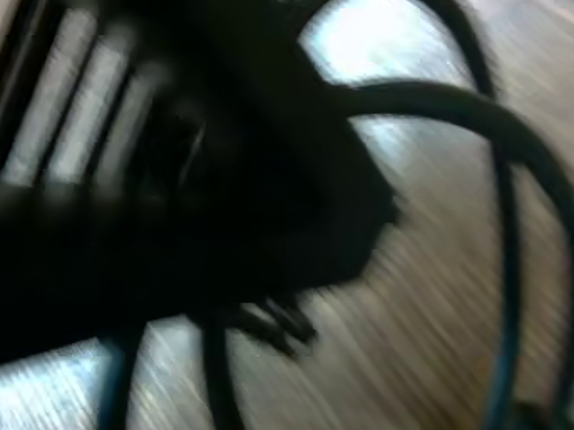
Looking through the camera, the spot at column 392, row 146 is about 162mm away.
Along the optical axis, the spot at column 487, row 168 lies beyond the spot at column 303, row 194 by 80mm.
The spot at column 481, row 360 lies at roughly 143mm from the camera.
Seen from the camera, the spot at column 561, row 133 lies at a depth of 149mm.
